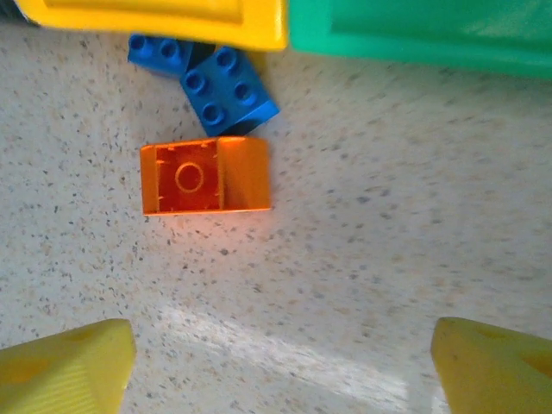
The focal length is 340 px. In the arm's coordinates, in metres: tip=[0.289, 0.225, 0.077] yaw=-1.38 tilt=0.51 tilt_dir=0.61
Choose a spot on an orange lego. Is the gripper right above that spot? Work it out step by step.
Orange lego: pixel (213, 174)
Where the gripper would land: (314, 285)
Offset right in the image ≈ -0.039 m
Offset up in the image ≈ 0.051 m
Image right, in the arm's axes = (cos(yaw), sin(yaw)) = (cos(-1.38), sin(-1.38)) = (0.190, -0.982)
Image up, in the arm's axes = (-sin(yaw), cos(yaw)) = (0.982, 0.190)
Move = offset right × image right + offset up × image up = -0.039 × (0.190, -0.982) + 0.051 × (0.982, 0.190) = (0.043, 0.048) m
New position = tip + move = (0.289, 0.225) + (0.043, 0.048) = (0.332, 0.273) m
Length of the move = √(0.043² + 0.048²) = 0.064 m
Lined up (within 0.02 m)? 0.064 ≥ 0.02, so no
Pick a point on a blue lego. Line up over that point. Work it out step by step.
Blue lego: pixel (230, 101)
Where the gripper would land: (314, 285)
Offset right in the image ≈ -0.031 m
Offset up in the image ≈ 0.081 m
Image right, in the arm's axes = (cos(yaw), sin(yaw)) = (cos(-1.38), sin(-1.38)) = (0.190, -0.982)
Image up, in the arm's axes = (-sin(yaw), cos(yaw)) = (0.982, 0.190)
Move = offset right × image right + offset up × image up = -0.031 × (0.190, -0.982) + 0.081 × (0.982, 0.190) = (0.074, 0.046) m
New position = tip + move = (0.289, 0.225) + (0.074, 0.046) = (0.363, 0.271) m
Length of the move = √(0.074² + 0.046²) = 0.087 m
Lined up already (within 0.02 m)? 0.087 ≥ 0.02, so no
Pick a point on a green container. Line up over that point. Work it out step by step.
Green container: pixel (503, 36)
Where the gripper would land: (314, 285)
Offset right in the image ≈ 0.066 m
Offset up in the image ≈ 0.088 m
Image right, in the arm's axes = (cos(yaw), sin(yaw)) = (cos(-1.38), sin(-1.38)) = (0.190, -0.982)
Image up, in the arm's axes = (-sin(yaw), cos(yaw)) = (0.982, 0.190)
Move = offset right × image right + offset up × image up = 0.066 × (0.190, -0.982) + 0.088 × (0.982, 0.190) = (0.099, -0.048) m
New position = tip + move = (0.289, 0.225) + (0.099, -0.048) = (0.388, 0.177) m
Length of the move = √(0.099² + (-0.048)²) = 0.110 m
Lined up already (within 0.02 m)? 0.110 ≥ 0.02, so no
